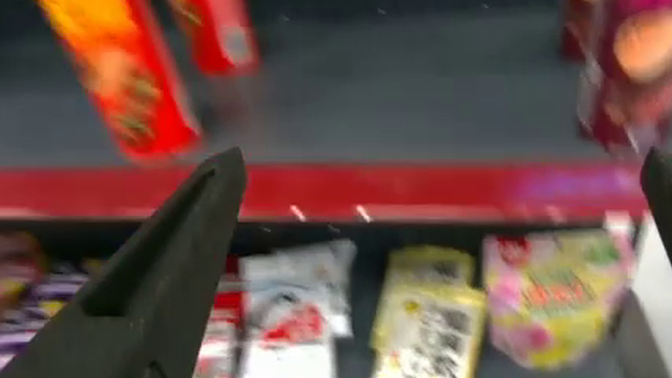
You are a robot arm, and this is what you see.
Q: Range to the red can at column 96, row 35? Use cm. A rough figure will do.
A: That's 37 cm.
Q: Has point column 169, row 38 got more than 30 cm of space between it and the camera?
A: yep
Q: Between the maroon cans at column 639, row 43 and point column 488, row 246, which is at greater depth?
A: Looks like point column 488, row 246.
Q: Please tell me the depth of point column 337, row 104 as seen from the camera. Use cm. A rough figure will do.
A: Estimated at 47 cm.
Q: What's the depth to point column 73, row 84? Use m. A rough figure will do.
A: Approximately 0.62 m.
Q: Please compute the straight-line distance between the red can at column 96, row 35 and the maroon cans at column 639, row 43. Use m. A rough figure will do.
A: It's about 0.35 m.
